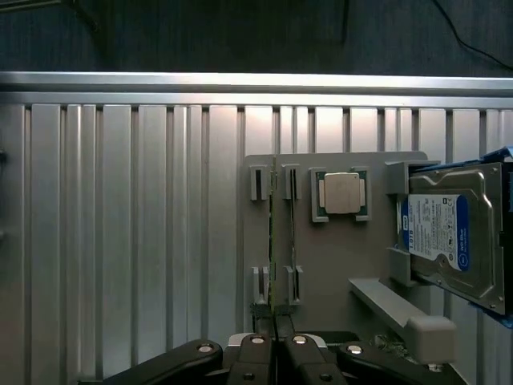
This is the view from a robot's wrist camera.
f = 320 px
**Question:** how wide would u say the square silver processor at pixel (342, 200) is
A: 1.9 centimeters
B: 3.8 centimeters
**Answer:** B: 3.8 centimeters

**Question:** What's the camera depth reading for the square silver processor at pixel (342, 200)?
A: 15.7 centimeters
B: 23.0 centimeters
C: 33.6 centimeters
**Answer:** C: 33.6 centimeters

